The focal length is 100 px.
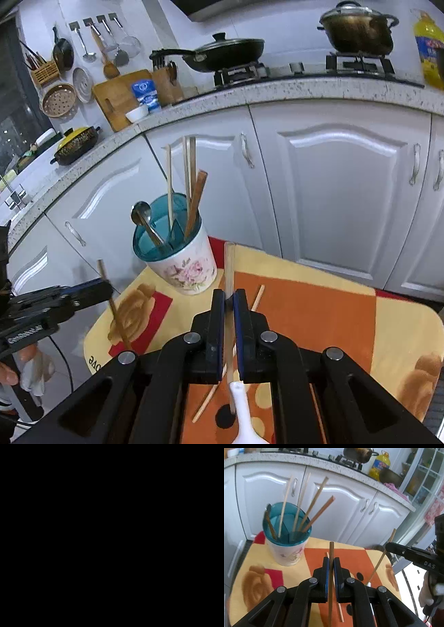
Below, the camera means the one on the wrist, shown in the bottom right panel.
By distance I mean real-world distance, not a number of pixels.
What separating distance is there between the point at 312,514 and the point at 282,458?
15.64 inches

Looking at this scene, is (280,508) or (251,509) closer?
(280,508)

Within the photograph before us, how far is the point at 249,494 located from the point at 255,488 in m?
0.068

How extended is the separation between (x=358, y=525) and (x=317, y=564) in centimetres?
53.7

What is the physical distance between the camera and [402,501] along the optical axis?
61.4 centimetres

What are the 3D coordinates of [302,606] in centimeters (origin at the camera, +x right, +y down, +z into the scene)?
(-1.9, 4.3, 5.1)

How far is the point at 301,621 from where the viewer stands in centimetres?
4.0

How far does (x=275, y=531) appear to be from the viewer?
0.242 meters

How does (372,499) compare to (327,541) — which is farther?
(372,499)

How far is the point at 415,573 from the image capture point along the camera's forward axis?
52.10 inches

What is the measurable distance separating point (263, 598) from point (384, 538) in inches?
40.80

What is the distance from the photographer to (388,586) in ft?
1.113

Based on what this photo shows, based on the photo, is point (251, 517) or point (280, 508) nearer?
point (280, 508)

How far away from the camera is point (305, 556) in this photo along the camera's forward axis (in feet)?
1.060

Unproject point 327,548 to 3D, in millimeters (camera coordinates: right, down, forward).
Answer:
(-24, 41, 378)

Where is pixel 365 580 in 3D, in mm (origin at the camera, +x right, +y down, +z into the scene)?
(113, 152, 332)

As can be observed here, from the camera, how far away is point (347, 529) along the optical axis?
0.783 m

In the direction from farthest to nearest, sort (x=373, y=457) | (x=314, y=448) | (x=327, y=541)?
(x=373, y=457)
(x=314, y=448)
(x=327, y=541)

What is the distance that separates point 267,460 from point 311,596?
1.882 feet

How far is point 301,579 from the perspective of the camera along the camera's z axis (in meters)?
0.263

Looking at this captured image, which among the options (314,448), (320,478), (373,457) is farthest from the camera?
(373,457)

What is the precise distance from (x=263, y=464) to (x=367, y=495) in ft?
2.100

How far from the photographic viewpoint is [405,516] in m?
0.760
